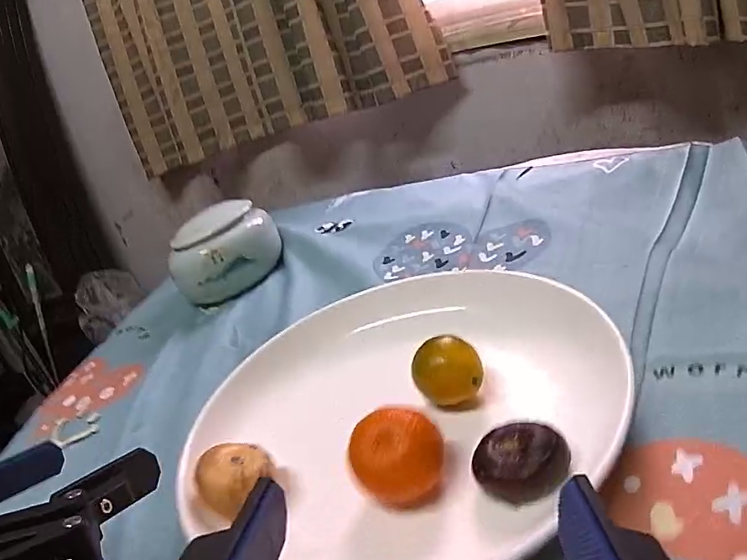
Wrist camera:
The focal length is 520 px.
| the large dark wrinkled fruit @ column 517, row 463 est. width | 4.1 centimeters |
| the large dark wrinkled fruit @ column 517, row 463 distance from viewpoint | 21.8 centimeters |
